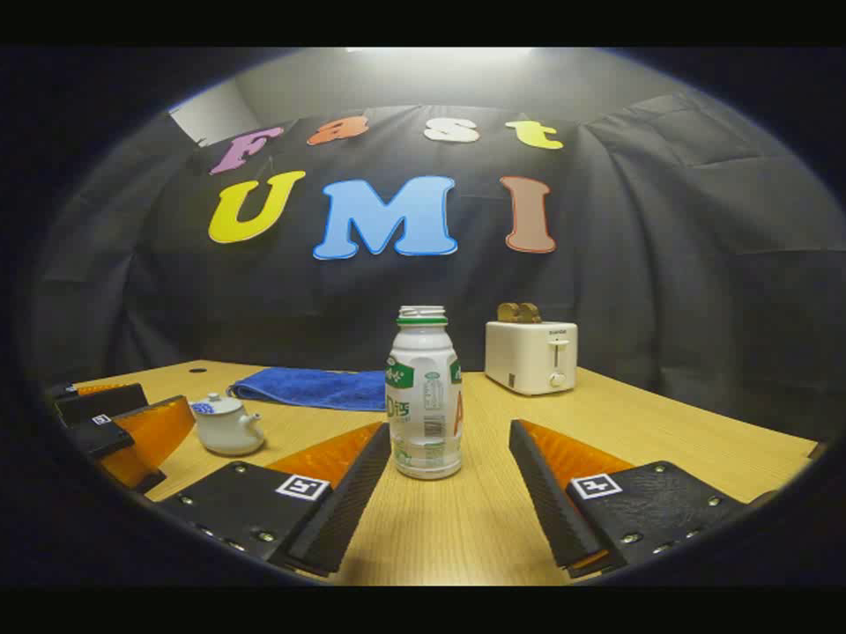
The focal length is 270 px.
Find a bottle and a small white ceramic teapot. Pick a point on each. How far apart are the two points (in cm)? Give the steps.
Bottle: pixel (422, 366), depth ≈ 19.8 cm
Small white ceramic teapot: pixel (231, 437), depth ≈ 18.4 cm
Offset across the image ≈ 21.4 cm
Depth offset = 19.8 − 18.4 = 1.4 cm
Straight-line distance = √(offset across the image² + depth offset²) = √(21.4² + 1.4²) = 21.4 cm
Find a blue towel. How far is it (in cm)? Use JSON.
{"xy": [309, 388], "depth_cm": 41.0}
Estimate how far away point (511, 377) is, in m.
0.482
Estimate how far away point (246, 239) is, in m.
0.567
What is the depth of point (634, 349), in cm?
59.6
